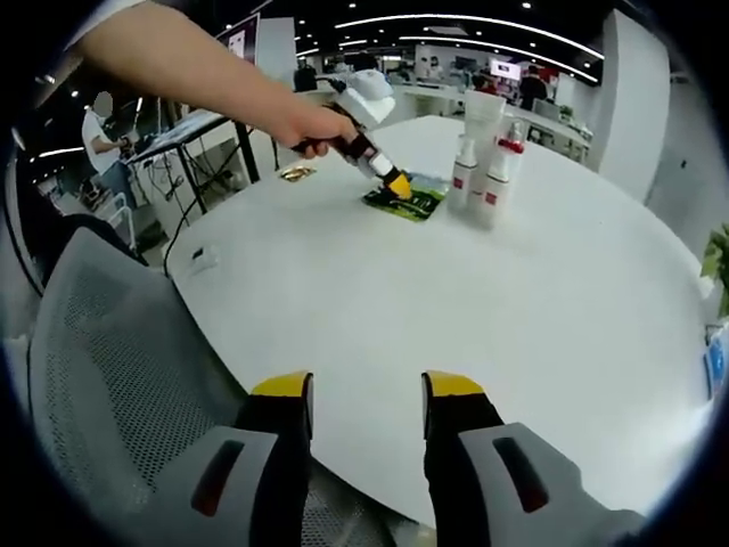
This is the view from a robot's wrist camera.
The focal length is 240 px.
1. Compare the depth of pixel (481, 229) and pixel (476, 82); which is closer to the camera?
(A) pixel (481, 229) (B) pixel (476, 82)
(A)
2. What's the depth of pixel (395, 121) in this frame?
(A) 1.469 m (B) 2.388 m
(B)
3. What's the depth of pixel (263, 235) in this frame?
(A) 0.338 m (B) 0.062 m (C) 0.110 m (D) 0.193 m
(A)
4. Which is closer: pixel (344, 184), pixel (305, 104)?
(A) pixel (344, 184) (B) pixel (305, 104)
(B)
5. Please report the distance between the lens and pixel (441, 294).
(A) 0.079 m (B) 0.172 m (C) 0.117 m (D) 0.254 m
(D)
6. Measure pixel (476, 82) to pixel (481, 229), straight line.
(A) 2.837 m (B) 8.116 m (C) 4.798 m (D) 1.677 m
(C)
